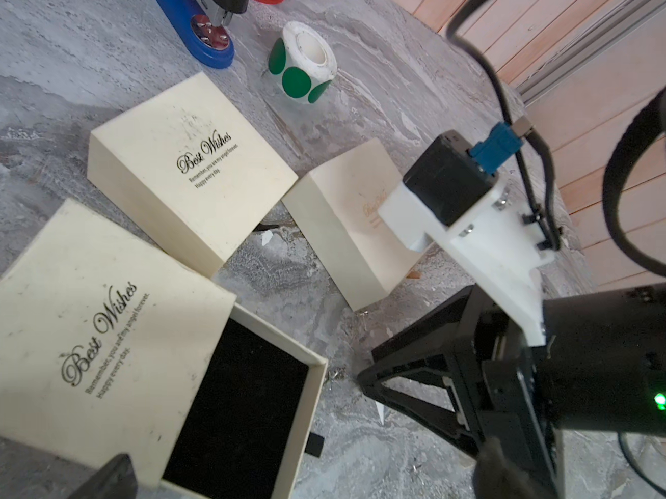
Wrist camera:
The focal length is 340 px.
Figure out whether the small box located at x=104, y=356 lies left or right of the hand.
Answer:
Left
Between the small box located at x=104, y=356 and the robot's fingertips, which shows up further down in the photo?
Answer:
The robot's fingertips
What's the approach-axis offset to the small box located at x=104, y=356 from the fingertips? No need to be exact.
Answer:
36 millimetres
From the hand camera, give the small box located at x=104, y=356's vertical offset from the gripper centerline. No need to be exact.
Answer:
5 millimetres up
